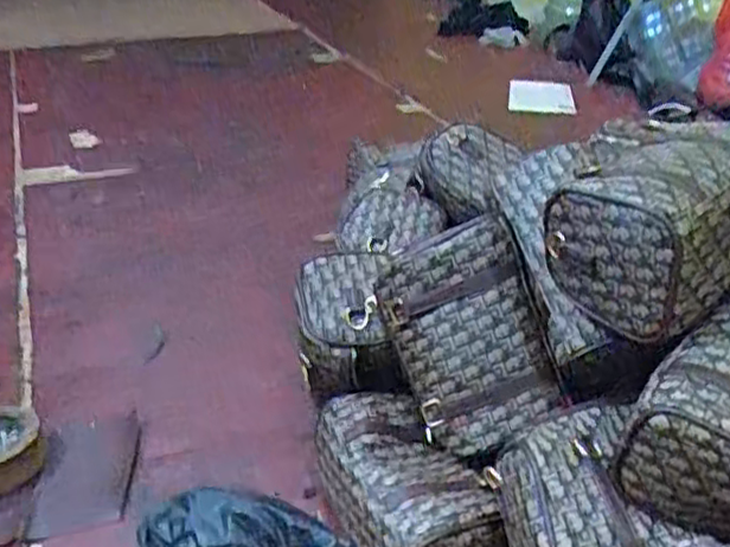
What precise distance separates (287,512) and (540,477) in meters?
0.26

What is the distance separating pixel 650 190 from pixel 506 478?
26.1 cm

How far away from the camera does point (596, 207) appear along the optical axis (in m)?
0.63

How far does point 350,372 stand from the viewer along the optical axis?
0.85 m

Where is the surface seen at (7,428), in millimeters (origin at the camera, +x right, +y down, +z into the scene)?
(-401, 174, 930)

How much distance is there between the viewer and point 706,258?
2.028 feet

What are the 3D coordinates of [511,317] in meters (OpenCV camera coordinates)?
(0.138, 0.042, 0.753)

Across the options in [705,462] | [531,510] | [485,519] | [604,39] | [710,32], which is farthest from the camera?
[604,39]

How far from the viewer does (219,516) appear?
0.75 metres

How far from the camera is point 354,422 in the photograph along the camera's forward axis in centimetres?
83.2

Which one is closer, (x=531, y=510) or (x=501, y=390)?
(x=531, y=510)

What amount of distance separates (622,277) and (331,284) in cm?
32.4

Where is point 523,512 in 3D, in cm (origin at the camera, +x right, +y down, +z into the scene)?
(12.4, 18.8, 62.8)

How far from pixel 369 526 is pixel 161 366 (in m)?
0.47

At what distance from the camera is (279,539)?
750mm

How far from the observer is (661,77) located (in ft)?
8.07

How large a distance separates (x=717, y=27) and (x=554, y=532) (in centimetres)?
216.4

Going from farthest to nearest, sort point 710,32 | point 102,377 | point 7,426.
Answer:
point 710,32 → point 102,377 → point 7,426

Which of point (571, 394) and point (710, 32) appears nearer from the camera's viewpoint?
point (571, 394)

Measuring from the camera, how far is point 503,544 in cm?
68.5

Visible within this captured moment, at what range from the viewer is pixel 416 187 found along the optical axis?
1030mm

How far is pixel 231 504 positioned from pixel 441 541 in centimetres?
20.0
